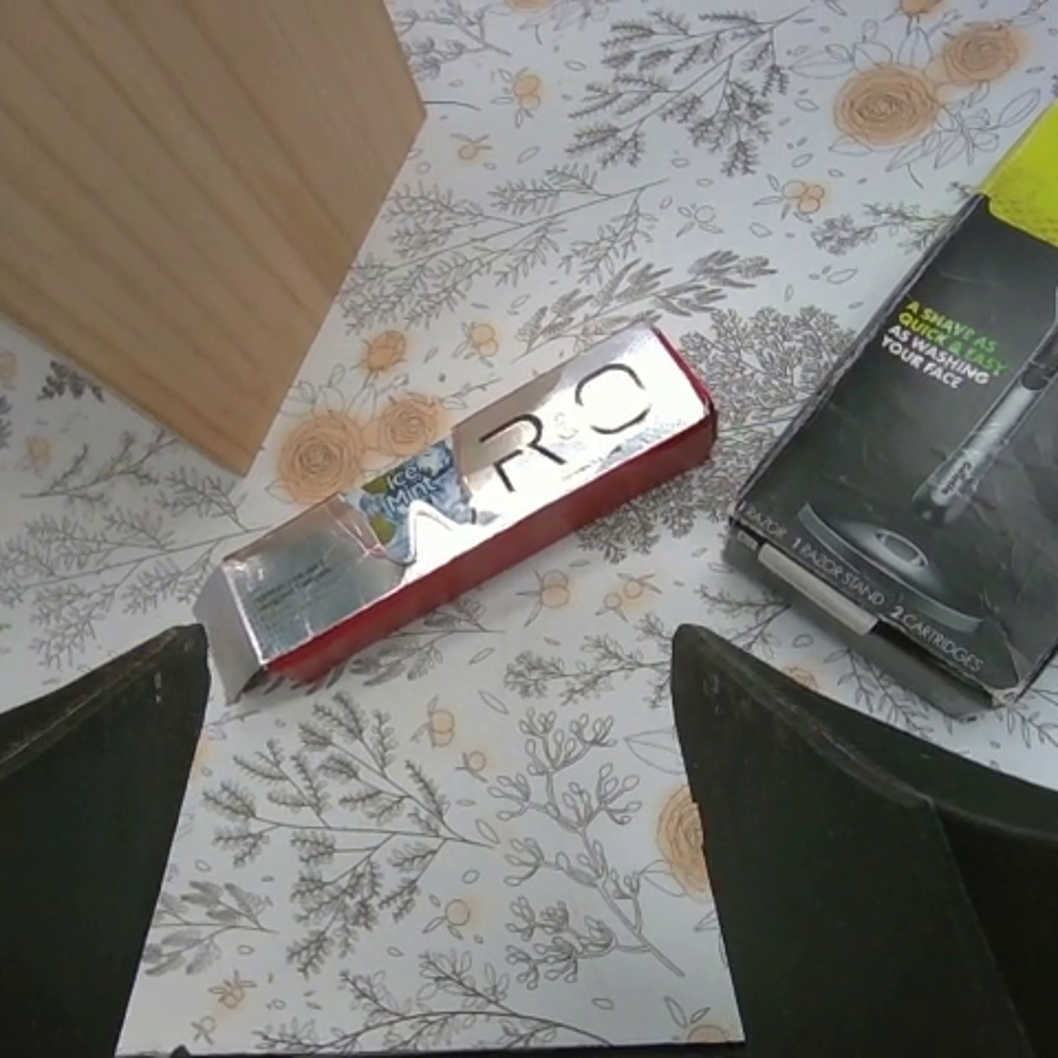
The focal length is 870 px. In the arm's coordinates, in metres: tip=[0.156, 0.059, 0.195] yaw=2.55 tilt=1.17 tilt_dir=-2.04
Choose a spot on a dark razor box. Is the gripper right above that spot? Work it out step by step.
Dark razor box: pixel (984, 441)
Spot straight below the gripper: (576, 726)
Gap right in the image ≈ 0.135 m
Gap up in the image ≈ 0.080 m
Image right, in the arm's axes = (cos(yaw), sin(yaw)) = (cos(2.55), sin(2.55)) = (-0.830, 0.558)
Image up, in the arm's axes = (-sin(yaw), cos(yaw)) = (-0.558, -0.830)
Move = gap right × image right + gap up × image up = 0.135 × (-0.830, 0.558) + 0.080 × (-0.558, -0.830) = (-0.157, 0.009) m
Target = tip + move = (0.156, 0.059) + (-0.157, 0.009) = (-0.001, 0.068) m
Distance to move = √((-0.157)² + 0.009²) = 0.157 m
Lined up (within 0.02 m)? 0.157 ≥ 0.02, so no
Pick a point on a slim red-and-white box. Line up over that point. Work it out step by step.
Slim red-and-white box: pixel (466, 497)
Spot straight below the gripper: (576, 726)
Gap right in the image ≈ -0.032 m
Gap up in the image ≈ 0.080 m
Image right, in the arm's axes = (cos(yaw), sin(yaw)) = (cos(2.55), sin(2.55)) = (-0.830, 0.558)
Image up, in the arm's axes = (-sin(yaw), cos(yaw)) = (-0.558, -0.830)
Move = gap right × image right + gap up × image up = -0.032 × (-0.830, 0.558) + 0.080 × (-0.558, -0.830) = (-0.018, -0.084) m
Target = tip + move = (0.156, 0.059) + (-0.018, -0.084) = (0.138, -0.025) m
Distance to move = √((-0.018)² + (-0.084)²) = 0.086 m
Lined up already (within 0.02 m)? 0.086 ≥ 0.02, so no
